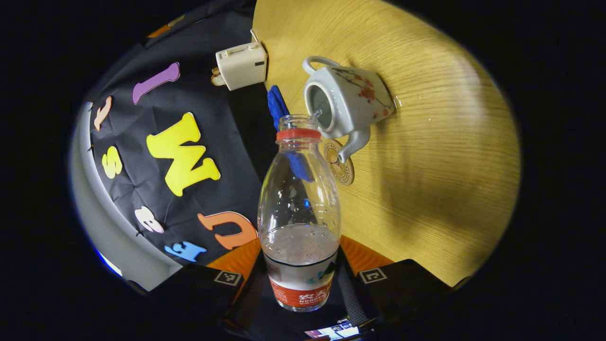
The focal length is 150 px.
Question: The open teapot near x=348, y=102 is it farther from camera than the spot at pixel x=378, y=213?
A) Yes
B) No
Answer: B)

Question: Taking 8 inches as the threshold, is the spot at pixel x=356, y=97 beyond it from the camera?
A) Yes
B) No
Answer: B)

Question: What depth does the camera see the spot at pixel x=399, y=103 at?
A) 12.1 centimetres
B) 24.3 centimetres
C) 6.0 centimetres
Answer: A)

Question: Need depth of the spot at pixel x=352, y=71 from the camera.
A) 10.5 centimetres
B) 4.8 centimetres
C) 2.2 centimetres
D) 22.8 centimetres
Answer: A)

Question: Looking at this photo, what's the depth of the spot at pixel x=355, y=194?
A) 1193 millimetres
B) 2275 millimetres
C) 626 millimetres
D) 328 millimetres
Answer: D)

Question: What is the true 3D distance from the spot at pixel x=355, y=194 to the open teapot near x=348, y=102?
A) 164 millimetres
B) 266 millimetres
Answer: B)

